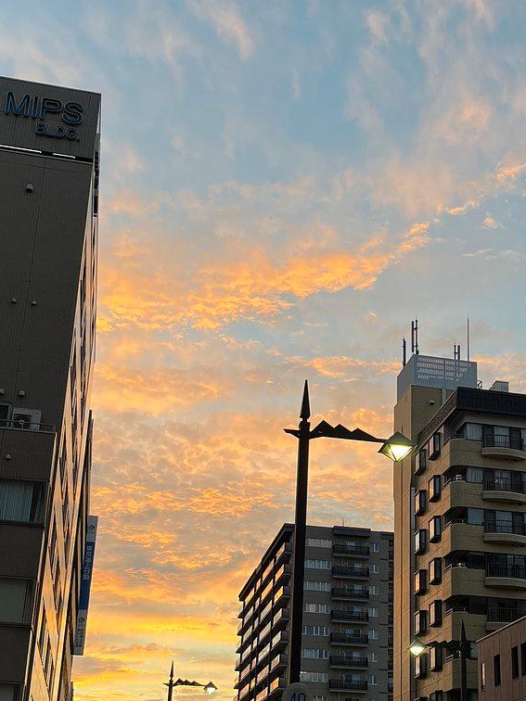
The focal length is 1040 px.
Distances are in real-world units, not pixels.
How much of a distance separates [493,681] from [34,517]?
3285cm

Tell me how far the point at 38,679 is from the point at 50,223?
64.5 ft

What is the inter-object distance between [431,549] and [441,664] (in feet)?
30.5

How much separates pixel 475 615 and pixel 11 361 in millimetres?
41220

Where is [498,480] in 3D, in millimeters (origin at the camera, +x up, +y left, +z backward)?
(-9544, -17299, -74361)

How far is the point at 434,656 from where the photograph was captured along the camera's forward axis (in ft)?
234

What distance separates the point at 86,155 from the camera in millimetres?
49723

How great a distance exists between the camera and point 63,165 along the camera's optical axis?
4857 centimetres

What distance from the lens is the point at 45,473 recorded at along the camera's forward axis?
39.5 meters

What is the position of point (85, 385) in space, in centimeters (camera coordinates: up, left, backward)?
(-229, 1101, -6650)

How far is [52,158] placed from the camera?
4869cm

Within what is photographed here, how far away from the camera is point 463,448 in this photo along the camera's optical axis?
7443 cm

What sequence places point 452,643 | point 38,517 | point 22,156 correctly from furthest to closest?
point 452,643
point 22,156
point 38,517

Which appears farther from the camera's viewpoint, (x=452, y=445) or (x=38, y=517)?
(x=452, y=445)

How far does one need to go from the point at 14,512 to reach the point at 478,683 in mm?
38713

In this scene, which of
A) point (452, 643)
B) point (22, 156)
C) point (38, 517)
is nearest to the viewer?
point (38, 517)

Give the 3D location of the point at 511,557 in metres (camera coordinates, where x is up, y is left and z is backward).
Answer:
(-15.00, -18.00, -72.79)

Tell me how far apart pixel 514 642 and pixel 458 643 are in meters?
12.0

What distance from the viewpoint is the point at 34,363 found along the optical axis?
1728 inches

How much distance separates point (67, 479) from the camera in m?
53.3

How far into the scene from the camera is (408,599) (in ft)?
255

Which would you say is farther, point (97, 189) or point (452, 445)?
point (452, 445)
